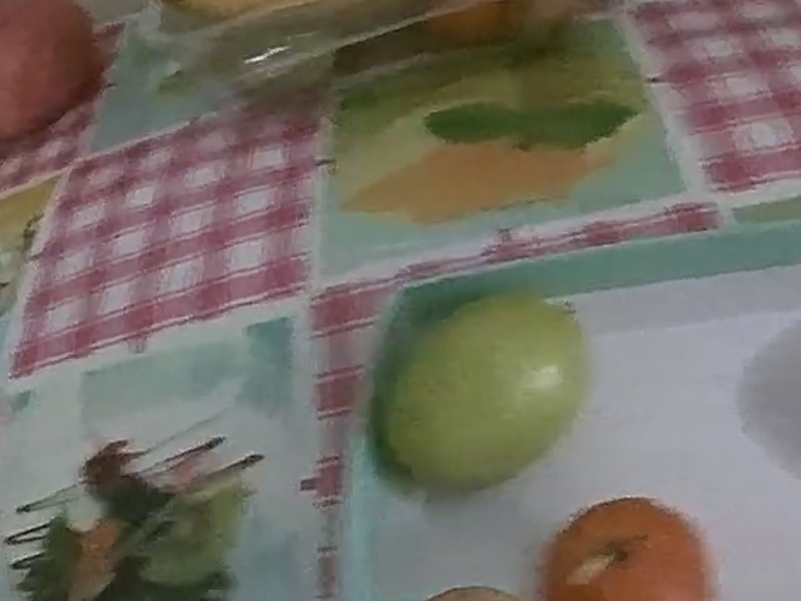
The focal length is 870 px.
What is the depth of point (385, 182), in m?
0.280
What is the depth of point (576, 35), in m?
0.301
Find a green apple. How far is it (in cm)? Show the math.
Pixel: (489, 389)
Edges: (394, 461), (578, 323)
Size in pixels = sqrt((578 - 394)^2 + (461 - 323)^2) = 230 px
Real size: about 5.2 cm
Depth = focal length * real size / size in pixels = 870 * 5.2 / 230 = 19.7 cm
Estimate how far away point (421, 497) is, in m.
0.216
